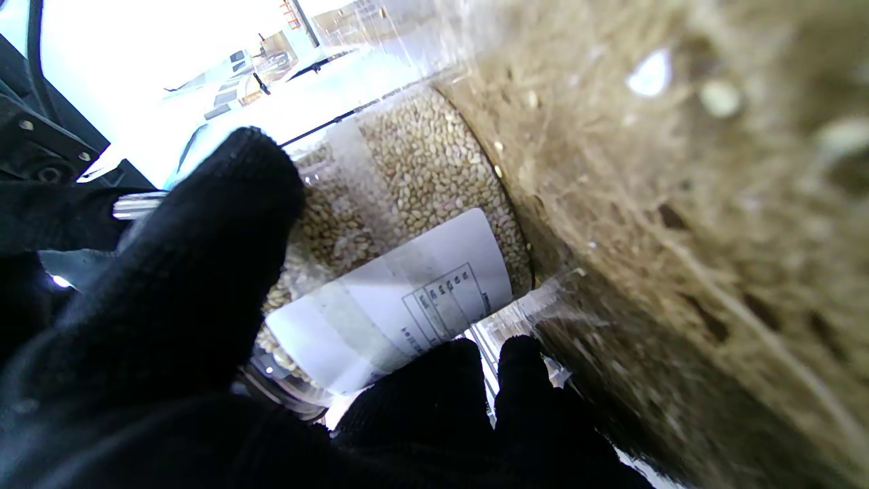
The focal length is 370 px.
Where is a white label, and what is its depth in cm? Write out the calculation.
Position in the image: (402, 304)
Edges: (295, 361), (500, 255)
Apparent span = √((500 − 295)² + (361 − 255)²) = 231 px
Real span ≈ 6.0 cm
Depth = focal length × real span / apparent span = 370 × 6.0 / 231 = 9.6 cm
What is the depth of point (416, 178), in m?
0.094
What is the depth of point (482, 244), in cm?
9.8
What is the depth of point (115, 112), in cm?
261.8
